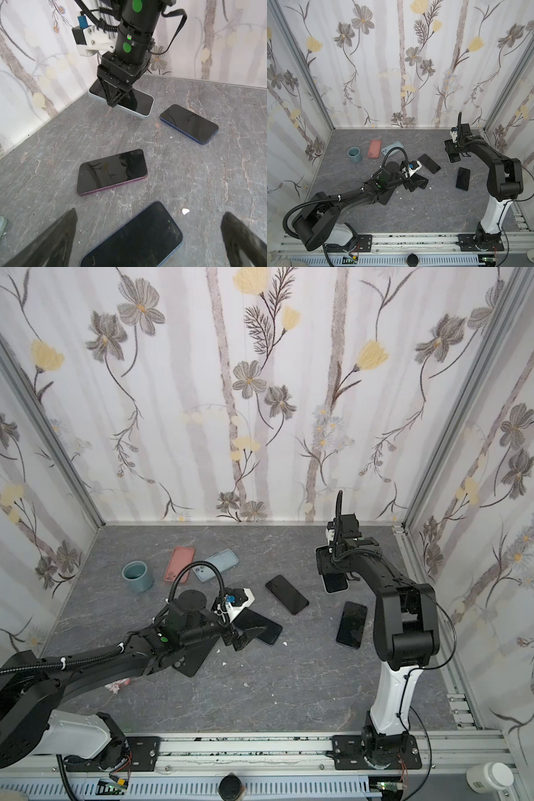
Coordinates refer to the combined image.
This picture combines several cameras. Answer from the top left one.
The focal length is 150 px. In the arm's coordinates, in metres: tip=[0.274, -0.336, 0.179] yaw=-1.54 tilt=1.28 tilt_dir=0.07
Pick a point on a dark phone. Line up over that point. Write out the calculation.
Dark phone: pixel (133, 237)
Going straight down, the gripper lands at: (164, 264)
Offset right in the picture ~ -0.044 m
Offset up in the picture ~ 0.030 m
Picture right, in the arm's axes = (cos(yaw), sin(yaw)) = (cos(-1.54), sin(-1.54)) = (0.031, -1.000)
Picture up, in the arm's axes = (-sin(yaw), cos(yaw)) = (1.000, 0.031)
Move = offset right * picture right + offset up * picture up = -0.044 * (0.031, -1.000) + 0.030 * (1.000, 0.031) = (0.029, 0.045) m
Target = tip + move = (0.274, -0.336) + (0.029, 0.045) = (0.303, -0.291) m
Distance to move = sqrt(0.029**2 + 0.045**2) = 0.054 m
Lined up before moving (within 0.02 m)? 0.054 >= 0.02, so no
